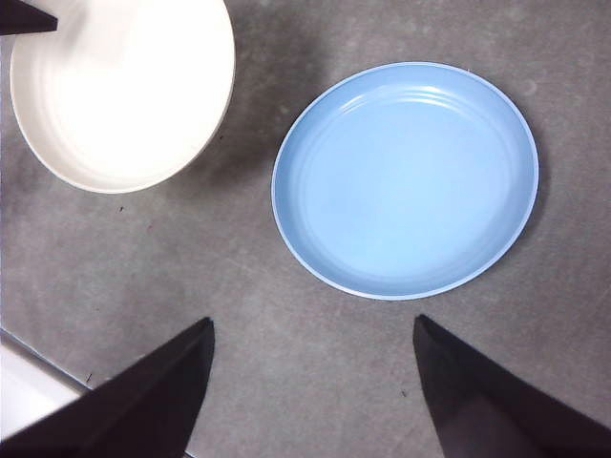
Operator: Where along the depth axis is the blue plate at pixel (x=406, y=182), counting from the camera, in mm? A rough figure will do.
Robot: around 347 mm
Operator: Tell me how far into the scene the white plate at pixel (x=119, y=91) sits, measured from the camera. Answer in mm. A rough figure will do.
Robot: around 365 mm
Operator: Does the blue plate at pixel (x=406, y=182) fit in 300 mm of space side to side? (Y/N)
Robot: Y
